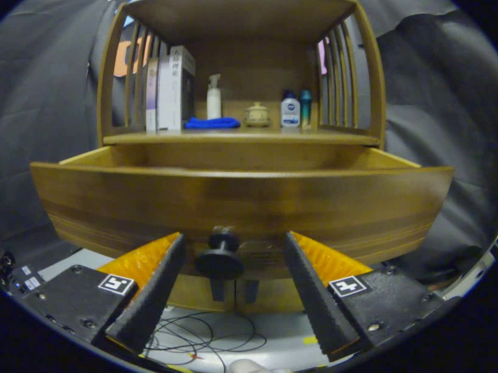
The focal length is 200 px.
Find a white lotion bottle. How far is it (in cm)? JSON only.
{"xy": [213, 91], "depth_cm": 58.6}
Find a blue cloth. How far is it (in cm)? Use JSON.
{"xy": [224, 122], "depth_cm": 51.3}
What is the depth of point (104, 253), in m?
0.18
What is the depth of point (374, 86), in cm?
28.3
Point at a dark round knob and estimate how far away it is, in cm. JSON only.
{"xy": [219, 264], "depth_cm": 13.5}
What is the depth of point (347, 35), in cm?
33.3
